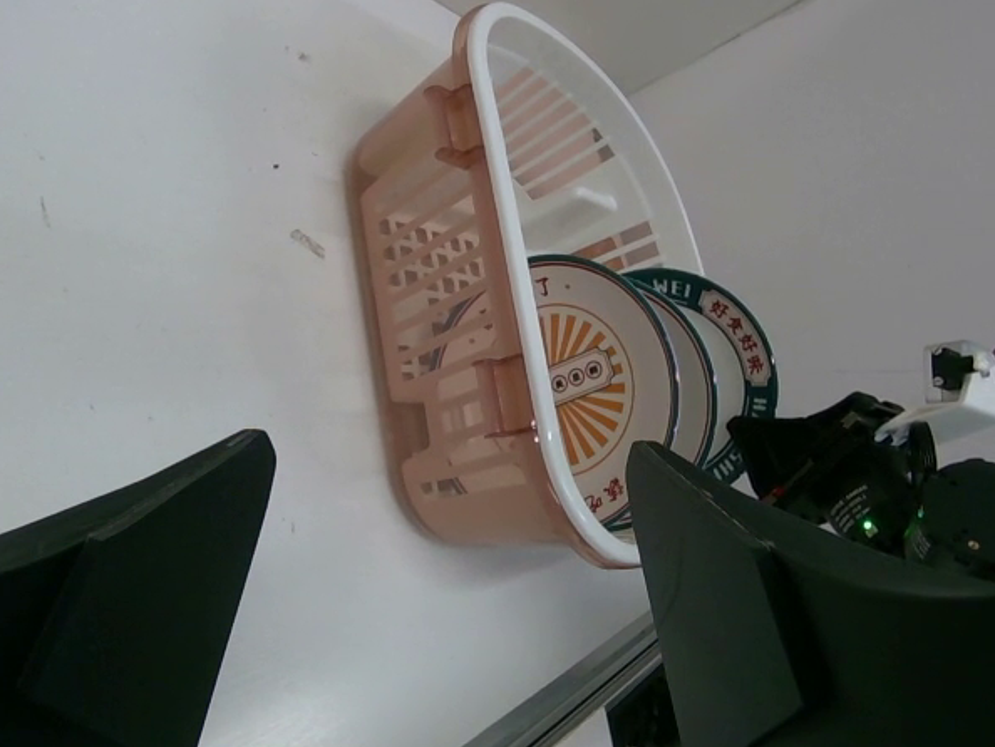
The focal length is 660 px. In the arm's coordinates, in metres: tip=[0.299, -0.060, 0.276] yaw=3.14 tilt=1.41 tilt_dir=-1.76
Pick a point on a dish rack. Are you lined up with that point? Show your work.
Dish rack: at (419, 302)
Spot straight below the gripper: (46, 564)
Gap right in the picture ~ 0.169 m
Gap up in the picture ~ 0.194 m
Picture right, in the arm's axes = (cos(yaw), sin(yaw)) = (cos(3.14), sin(3.14)) = (-1.000, 0.002)
Picture up, in the arm's axes = (-sin(yaw), cos(yaw)) = (-0.002, -1.000)
Move = gap right * picture right + gap up * picture up = 0.169 * (-1.000, 0.002) + 0.194 * (-0.002, -1.000) = (-0.169, -0.194) m
Target = tip + move = (0.299, -0.060) + (-0.169, -0.194) = (0.130, -0.254) m
Distance to move = sqrt((-0.169)**2 + (-0.194)**2) = 0.257 m
Lined up (within 0.02 m)? 0.257 >= 0.02, so no
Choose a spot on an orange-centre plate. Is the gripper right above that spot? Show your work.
Orange-centre plate: at (582, 387)
Spot straight below the gripper: (46, 564)
Gap right in the picture ~ 0.260 m
Gap up in the picture ~ 0.138 m
Picture right, in the arm's axes = (cos(yaw), sin(yaw)) = (cos(3.14), sin(3.14)) = (-1.000, 0.002)
Picture up, in the arm's axes = (-sin(yaw), cos(yaw)) = (-0.002, -1.000)
Move = gap right * picture right + gap up * picture up = 0.260 * (-1.000, 0.002) + 0.138 * (-0.002, -1.000) = (-0.260, -0.137) m
Target = tip + move = (0.299, -0.060) + (-0.260, -0.137) = (0.039, -0.197) m
Distance to move = sqrt((-0.260)**2 + (-0.137)**2) = 0.294 m
Lined up (within 0.02 m)? 0.294 >= 0.02, so no
